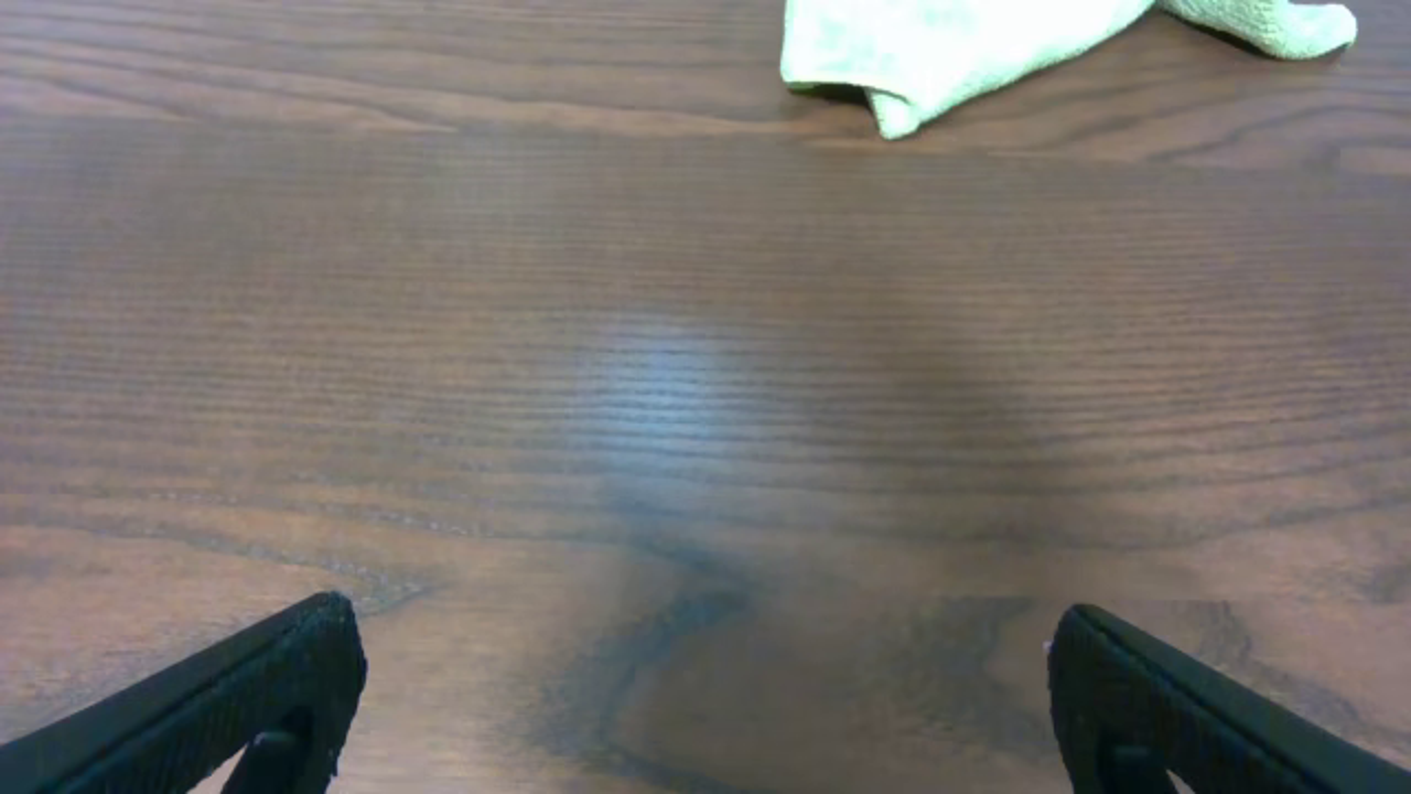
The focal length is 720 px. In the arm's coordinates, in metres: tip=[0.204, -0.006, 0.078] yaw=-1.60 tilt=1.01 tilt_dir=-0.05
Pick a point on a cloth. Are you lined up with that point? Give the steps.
Cloth: pixel (929, 54)
Spot straight below the gripper: (689, 747)
Error right in the picture ≈ 0.093 m
Error up in the picture ≈ 0.249 m
Picture right, in the arm's axes = (cos(yaw), sin(yaw)) = (cos(-1.60), sin(-1.60)) = (-0.029, -1.000)
Picture up, in the arm's axes = (-sin(yaw), cos(yaw)) = (1.000, -0.029)
Move = error right × picture right + error up × picture up = 0.093 × (-0.029, -1.000) + 0.249 × (1.000, -0.029) = (0.246, -0.100) m
Goal = tip + move = (0.204, -0.006) + (0.246, -0.100) = (0.450, -0.106) m
Length of the move = √(0.246² + (-0.100)²) = 0.266 m
Lined up (within 0.02 m)? 0.266 ≥ 0.02, so no
